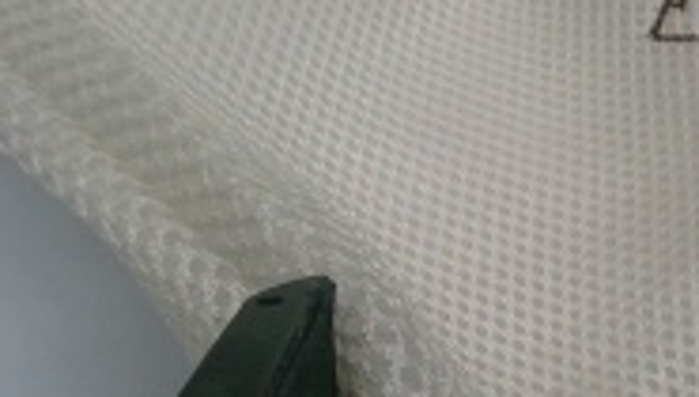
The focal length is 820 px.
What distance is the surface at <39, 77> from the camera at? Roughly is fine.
Close to 161 millimetres.
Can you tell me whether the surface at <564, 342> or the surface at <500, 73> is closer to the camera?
The surface at <564, 342>, by the look of it.
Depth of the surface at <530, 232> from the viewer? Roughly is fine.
It's roughly 184 millimetres from the lens.
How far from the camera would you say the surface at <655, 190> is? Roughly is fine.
Looks like 189 millimetres.
